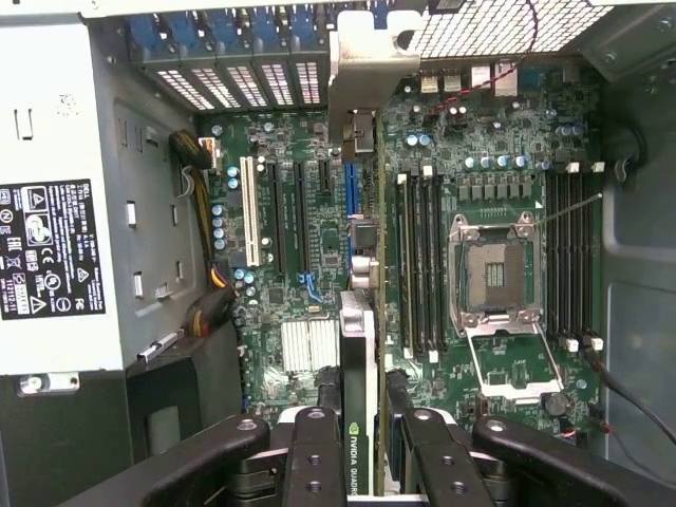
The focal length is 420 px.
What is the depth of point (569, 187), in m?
0.337
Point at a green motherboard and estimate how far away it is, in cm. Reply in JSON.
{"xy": [489, 158], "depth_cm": 33.6}
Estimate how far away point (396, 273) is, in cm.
34.4
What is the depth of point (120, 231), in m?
0.208
